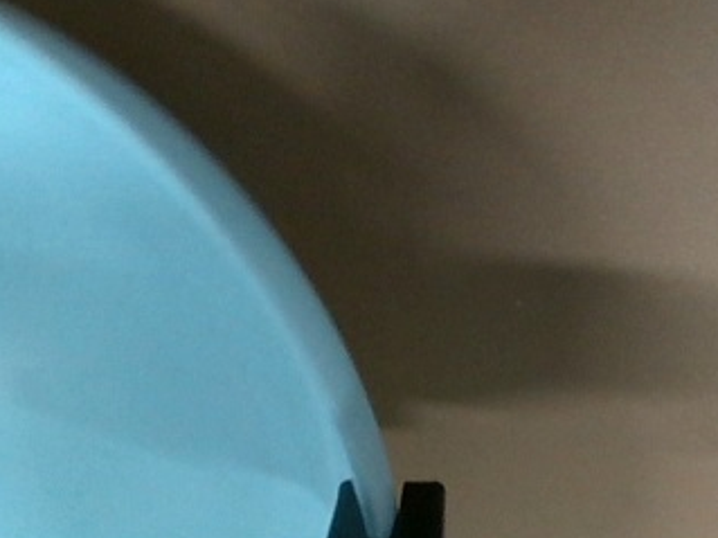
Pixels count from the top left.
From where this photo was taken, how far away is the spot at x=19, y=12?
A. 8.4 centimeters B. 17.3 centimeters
B
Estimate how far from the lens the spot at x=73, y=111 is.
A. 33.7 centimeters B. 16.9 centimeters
B
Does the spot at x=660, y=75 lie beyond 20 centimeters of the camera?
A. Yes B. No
B
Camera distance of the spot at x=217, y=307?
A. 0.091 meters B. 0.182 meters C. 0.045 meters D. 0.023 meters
B
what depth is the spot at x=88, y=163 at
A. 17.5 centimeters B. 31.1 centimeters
A
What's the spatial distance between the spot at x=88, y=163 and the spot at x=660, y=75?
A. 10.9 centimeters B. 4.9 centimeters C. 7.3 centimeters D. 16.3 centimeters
A
